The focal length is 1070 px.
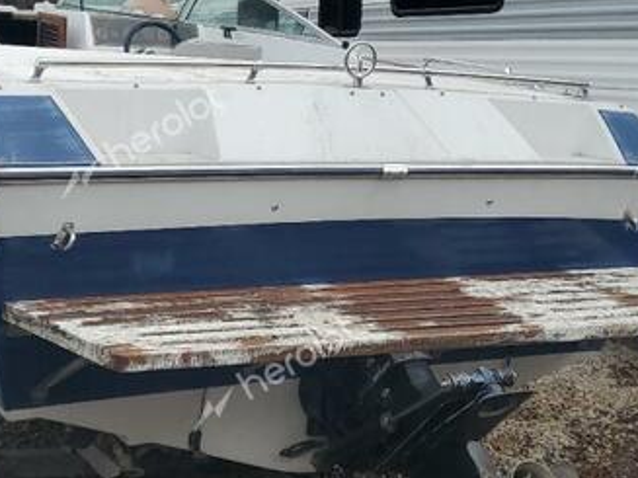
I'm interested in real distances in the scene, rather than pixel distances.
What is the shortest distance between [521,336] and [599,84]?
3.45 meters

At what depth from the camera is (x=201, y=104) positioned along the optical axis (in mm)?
2999

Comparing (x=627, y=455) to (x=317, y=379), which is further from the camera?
(x=627, y=455)

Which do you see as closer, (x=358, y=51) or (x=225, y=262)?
(x=225, y=262)

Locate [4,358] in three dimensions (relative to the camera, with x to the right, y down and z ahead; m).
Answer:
(-0.81, 0.31, 2.75)

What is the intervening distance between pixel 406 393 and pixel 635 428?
2.27 m

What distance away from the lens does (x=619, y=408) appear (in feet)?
16.4

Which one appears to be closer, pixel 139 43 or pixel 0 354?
pixel 0 354

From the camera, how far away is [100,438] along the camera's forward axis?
10.9 ft

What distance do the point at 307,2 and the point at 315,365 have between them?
232 inches

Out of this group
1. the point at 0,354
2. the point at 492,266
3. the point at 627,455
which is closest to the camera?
the point at 0,354

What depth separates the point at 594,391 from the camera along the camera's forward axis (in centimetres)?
523

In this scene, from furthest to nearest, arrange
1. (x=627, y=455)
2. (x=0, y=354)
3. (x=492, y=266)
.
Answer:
1. (x=627, y=455)
2. (x=492, y=266)
3. (x=0, y=354)

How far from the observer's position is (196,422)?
3.10 m

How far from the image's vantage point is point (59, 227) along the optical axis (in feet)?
8.73

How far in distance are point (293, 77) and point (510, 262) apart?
906 mm

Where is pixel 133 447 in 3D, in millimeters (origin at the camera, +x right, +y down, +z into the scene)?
(-570, 641, 3289)

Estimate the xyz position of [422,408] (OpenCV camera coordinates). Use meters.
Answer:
(0.27, 0.45, 2.85)

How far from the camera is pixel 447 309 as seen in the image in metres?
2.98

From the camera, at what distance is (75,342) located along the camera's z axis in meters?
2.44

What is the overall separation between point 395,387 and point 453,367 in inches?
20.9

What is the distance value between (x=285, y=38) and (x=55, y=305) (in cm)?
287

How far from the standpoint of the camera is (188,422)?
310cm
